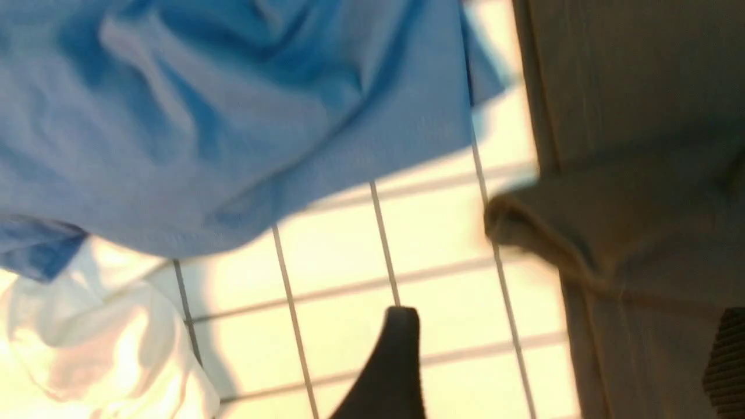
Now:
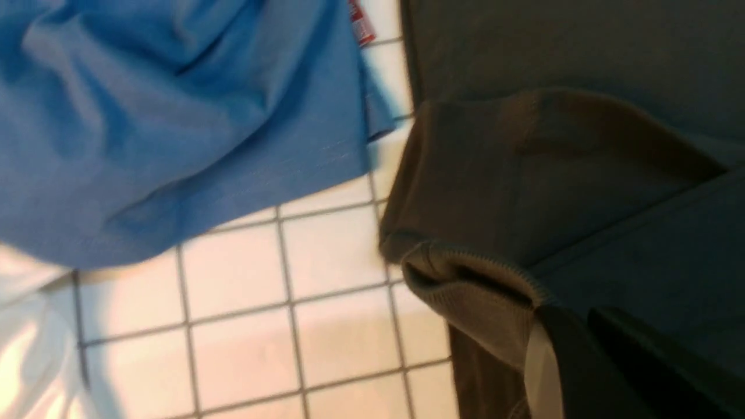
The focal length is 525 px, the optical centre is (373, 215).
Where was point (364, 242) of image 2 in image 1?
[469, 221]
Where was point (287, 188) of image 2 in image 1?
[384, 165]
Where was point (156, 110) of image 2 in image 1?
[247, 104]
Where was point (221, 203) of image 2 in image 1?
[315, 183]
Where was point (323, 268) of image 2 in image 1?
[423, 248]
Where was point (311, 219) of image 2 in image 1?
[409, 195]
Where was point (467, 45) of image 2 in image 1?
out of view
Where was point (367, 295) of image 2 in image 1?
[471, 276]
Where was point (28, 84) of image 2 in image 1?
[110, 82]
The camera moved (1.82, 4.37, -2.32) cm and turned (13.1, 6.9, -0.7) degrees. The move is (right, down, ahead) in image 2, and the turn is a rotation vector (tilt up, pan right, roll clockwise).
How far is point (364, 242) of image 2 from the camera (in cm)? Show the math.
In image 1: (469, 221)
Lens distortion: small
Corrected for the turn = (469, 221) rotated by (-13.1, -6.9, 0.7) degrees = (406, 343)
Disparity in y = 343 - 242 = 101 px
Pixels from centre = 343 - 215 = 128 px
Depth = (focal length · move down - pixels from centre · move ahead) / disparity = (525 · 4.37 - 128 · (-2.32)) / 101 = (2294.25 - (-296.96)) / 101 = 2591.21 / 101 = 25.7 cm
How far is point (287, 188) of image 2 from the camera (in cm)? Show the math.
In image 1: (384, 165)
Lens distortion: small
Corrected for the turn = (384, 165) rotated by (-13.1, -6.9, 0.7) degrees = (320, 286)
Disparity in y = 286 - 188 = 98 px
Pixels from centre = 286 - 215 = 71 px
Depth = (focal length · move down - pixels from centre · move ahead) / disparity = (525 · 4.37 - 71 · (-2.32)) / 98 = (2294.25 - (-164.72)) / 98 = 2458.97 / 98 = 25.1 cm
